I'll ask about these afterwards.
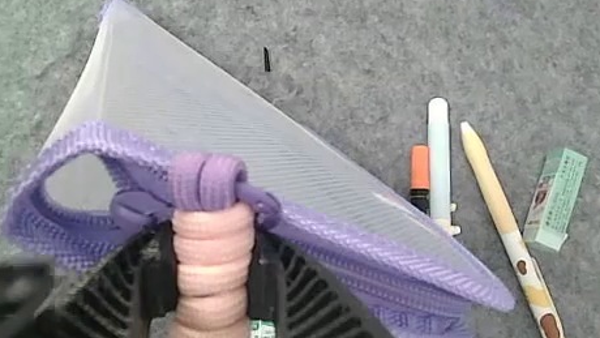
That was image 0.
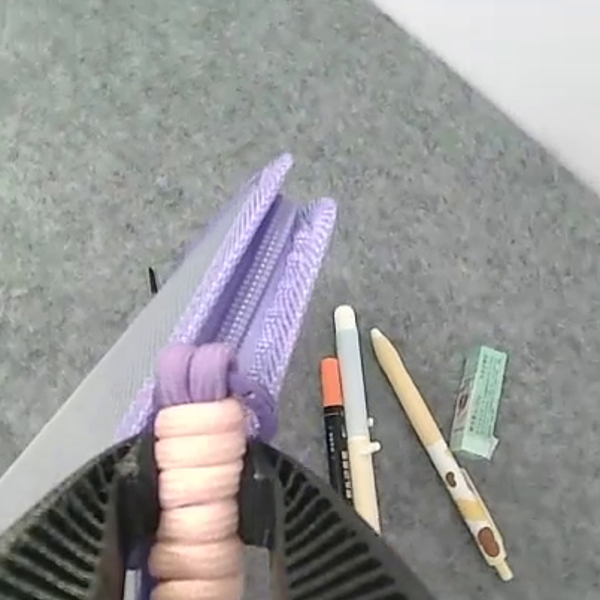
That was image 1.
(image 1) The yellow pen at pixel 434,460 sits thirty-five centimetres from the camera.
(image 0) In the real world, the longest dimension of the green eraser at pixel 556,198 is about six centimetres.
